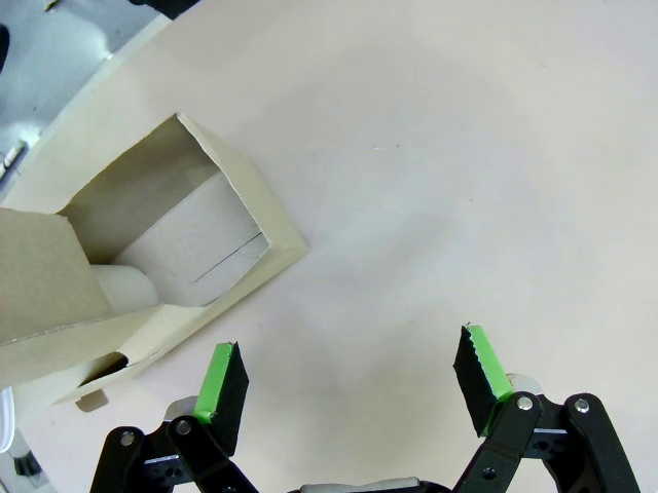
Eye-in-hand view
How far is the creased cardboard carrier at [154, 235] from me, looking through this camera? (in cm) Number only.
26.3
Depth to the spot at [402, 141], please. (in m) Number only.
0.239
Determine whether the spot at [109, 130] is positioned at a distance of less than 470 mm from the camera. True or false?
true
